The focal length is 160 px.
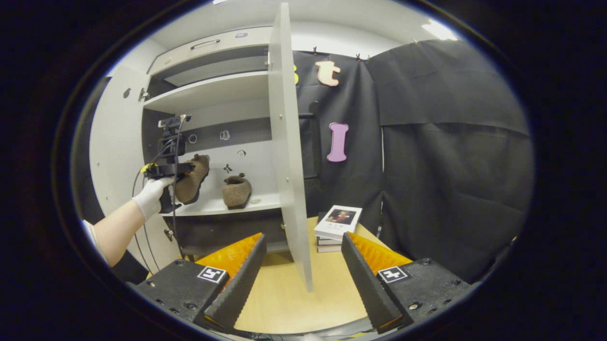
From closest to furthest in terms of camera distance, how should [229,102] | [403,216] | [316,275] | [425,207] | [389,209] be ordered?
[316,275] < [229,102] < [425,207] < [403,216] < [389,209]

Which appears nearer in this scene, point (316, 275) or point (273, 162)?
point (316, 275)

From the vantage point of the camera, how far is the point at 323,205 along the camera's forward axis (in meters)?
1.051

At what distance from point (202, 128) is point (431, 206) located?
1.310m

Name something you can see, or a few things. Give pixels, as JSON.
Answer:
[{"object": "wooden table", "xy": [301, 298]}]

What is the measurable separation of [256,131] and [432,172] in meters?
0.963

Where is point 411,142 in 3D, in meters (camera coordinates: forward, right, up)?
(0.763, 0.659, 0.198)

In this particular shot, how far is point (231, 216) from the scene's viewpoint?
2.197 ft

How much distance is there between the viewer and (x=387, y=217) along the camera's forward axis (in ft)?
3.460

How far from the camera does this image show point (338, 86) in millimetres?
936

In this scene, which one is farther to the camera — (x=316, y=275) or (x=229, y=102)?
(x=229, y=102)

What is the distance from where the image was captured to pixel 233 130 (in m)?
0.629

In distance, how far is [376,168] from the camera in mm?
1052

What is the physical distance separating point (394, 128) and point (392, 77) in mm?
423

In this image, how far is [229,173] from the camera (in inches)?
25.89

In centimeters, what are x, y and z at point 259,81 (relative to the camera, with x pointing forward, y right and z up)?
(42.8, -14.8, 34.3)

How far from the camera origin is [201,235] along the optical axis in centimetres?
50.1
